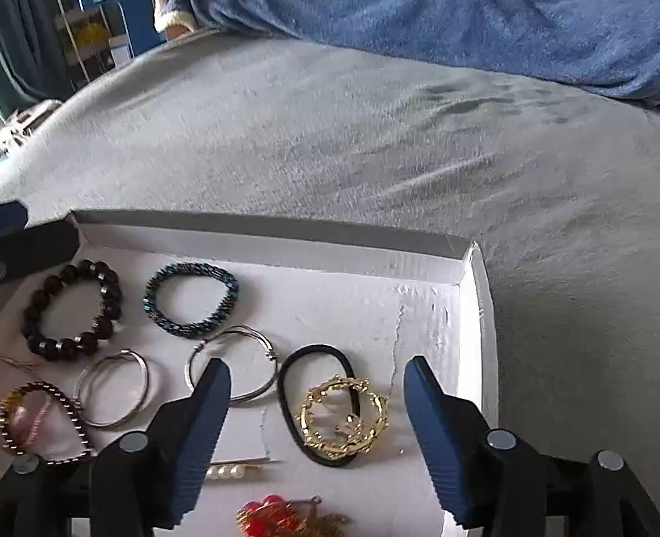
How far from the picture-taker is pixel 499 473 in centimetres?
6.7

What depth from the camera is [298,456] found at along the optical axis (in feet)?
0.501

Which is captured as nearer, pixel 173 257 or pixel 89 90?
pixel 173 257

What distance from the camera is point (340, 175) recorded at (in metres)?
0.317

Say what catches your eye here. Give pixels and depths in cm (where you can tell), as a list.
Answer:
- blue beaded bracelet (190,299)
- gold chain (342,417)
- shallow white tray (476,313): 16.8 cm
- pearl clip (231,468): 14.8 cm
- black bead bracelet (74,310)

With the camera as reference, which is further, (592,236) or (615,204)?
(615,204)

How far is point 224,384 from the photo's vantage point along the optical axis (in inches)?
4.30

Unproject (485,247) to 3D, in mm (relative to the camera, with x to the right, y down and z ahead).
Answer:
(106, -14, 248)

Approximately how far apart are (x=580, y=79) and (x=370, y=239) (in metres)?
0.626

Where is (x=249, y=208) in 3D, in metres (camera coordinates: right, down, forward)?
(-0.062, -0.046, 0.291)

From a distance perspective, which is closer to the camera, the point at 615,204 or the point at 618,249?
the point at 618,249

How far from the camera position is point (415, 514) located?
0.131m

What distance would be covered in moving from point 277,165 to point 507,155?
0.714 ft

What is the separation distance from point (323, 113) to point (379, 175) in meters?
0.143

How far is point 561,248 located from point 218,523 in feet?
0.885

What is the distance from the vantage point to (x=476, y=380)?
0.485 ft

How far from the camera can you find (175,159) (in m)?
0.361

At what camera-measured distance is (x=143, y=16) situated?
4.526 feet
